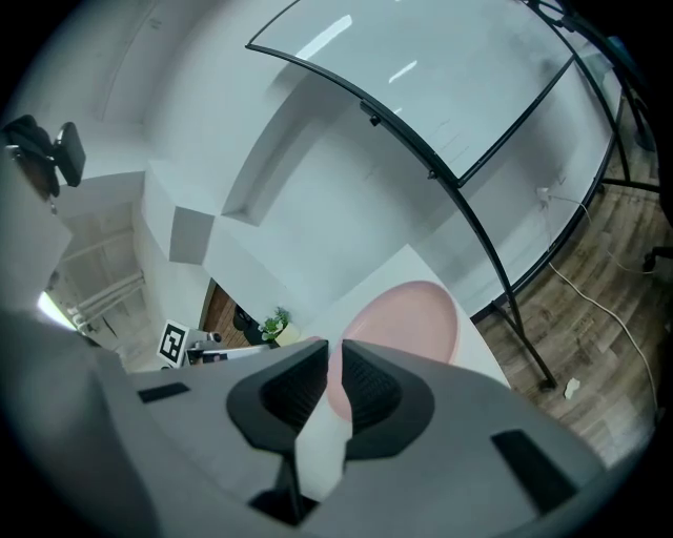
1. From the camera's viewpoint, is the spot at pixel [233, 272] closer in than the spot at pixel [381, 332]?
A. No B. Yes
A.
2. Checking: how far is the spot at pixel [464, 235] from my camera right now?
A. 1.057 m B. 0.616 m
B.
3. How far from the spot at pixel [381, 332] is the spot at pixel [312, 306]?
A. 0.340 m B. 0.512 m
B.
4. For this image, determine the depth of the spot at pixel [364, 285].
A. 0.580 m B. 1.554 m C. 0.950 m
A.
